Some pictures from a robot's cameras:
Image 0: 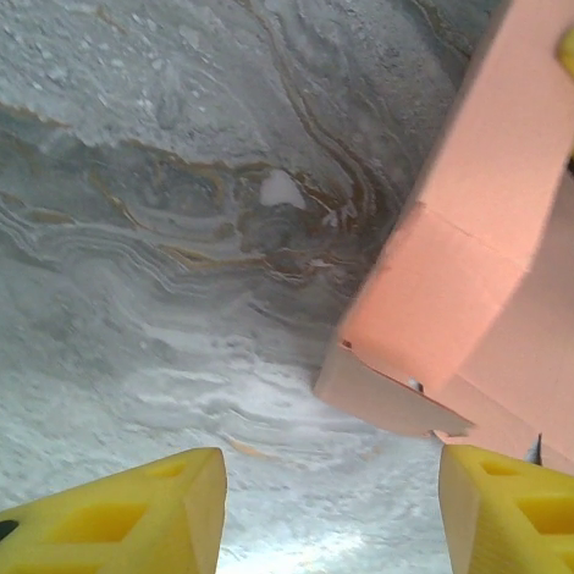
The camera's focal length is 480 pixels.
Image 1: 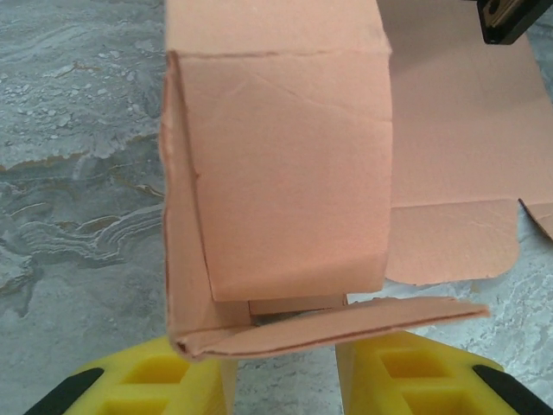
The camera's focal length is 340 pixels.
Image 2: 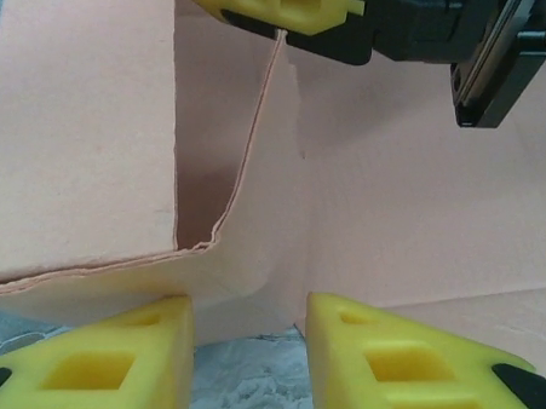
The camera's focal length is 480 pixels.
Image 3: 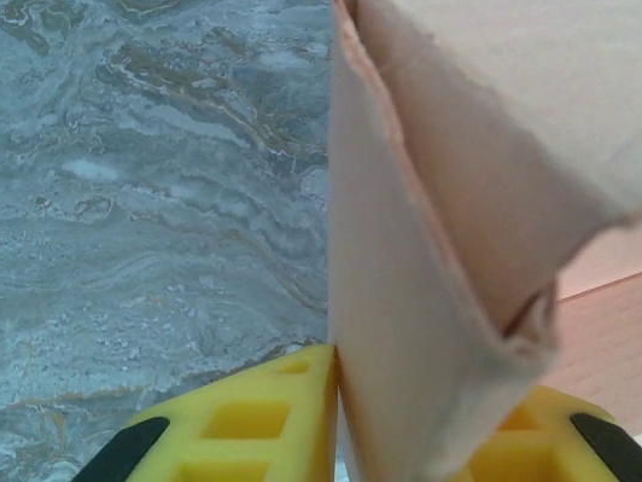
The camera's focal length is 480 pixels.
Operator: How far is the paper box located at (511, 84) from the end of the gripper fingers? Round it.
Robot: 6 centimetres
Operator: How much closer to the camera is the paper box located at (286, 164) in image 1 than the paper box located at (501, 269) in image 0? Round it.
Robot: 8 centimetres
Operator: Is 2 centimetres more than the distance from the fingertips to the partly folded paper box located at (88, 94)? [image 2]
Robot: no
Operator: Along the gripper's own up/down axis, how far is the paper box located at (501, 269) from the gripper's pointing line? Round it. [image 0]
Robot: up by 2 centimetres
